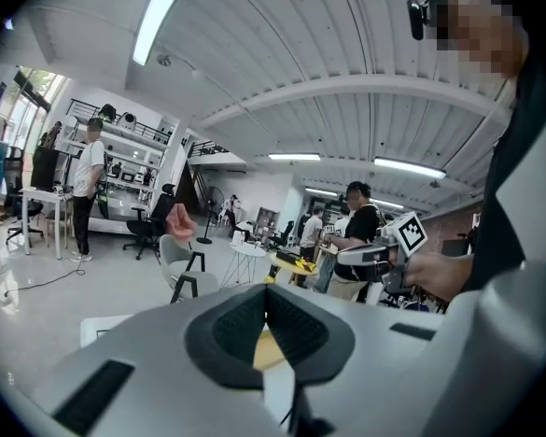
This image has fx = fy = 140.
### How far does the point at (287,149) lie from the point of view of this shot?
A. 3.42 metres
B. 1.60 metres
A.

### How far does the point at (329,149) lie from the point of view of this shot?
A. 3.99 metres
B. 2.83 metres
B.

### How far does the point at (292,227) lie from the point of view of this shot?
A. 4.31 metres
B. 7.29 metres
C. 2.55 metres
A.

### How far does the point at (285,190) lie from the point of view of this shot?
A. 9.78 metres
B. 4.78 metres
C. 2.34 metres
B.

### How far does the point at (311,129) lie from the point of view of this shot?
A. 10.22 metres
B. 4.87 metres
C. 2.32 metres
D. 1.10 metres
C.

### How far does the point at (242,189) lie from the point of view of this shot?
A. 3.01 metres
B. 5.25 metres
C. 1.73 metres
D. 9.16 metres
B.

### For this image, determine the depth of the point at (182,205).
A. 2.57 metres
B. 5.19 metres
A.

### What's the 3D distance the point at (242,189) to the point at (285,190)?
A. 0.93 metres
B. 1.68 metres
B.

